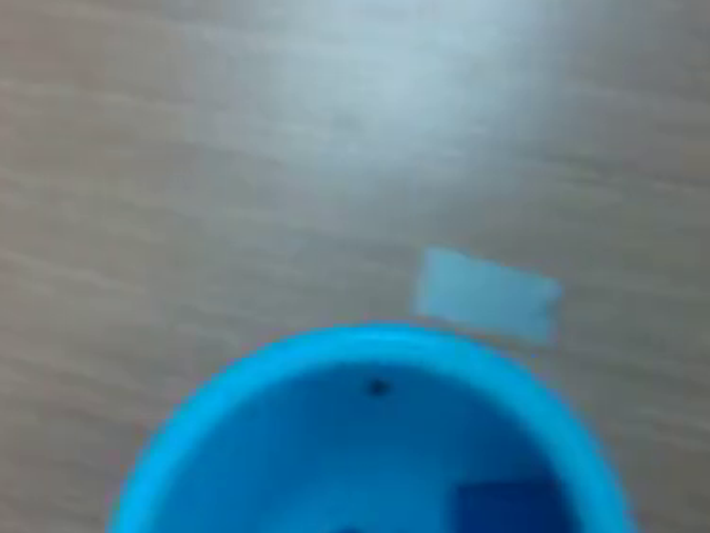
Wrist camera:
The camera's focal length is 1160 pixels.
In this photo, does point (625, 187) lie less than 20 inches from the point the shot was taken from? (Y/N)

Y.

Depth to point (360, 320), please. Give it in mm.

289

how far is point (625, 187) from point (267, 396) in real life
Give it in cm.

11

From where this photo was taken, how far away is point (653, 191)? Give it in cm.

28

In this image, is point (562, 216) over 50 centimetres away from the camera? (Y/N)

N.

